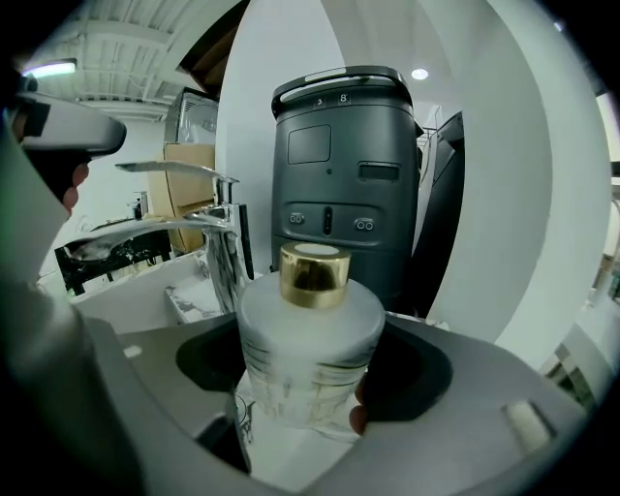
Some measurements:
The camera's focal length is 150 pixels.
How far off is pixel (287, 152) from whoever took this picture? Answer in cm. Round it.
It's roughly 47cm from the lens.
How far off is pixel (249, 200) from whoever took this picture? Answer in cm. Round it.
It's roughly 66cm from the lens.
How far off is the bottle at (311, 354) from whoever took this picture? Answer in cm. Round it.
It's roughly 5cm from the lens.
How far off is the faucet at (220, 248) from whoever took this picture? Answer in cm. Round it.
It's roughly 12cm from the lens.
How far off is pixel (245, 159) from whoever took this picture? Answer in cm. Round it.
It's roughly 58cm from the lens.
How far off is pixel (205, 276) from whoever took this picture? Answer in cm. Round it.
It's roughly 26cm from the lens.
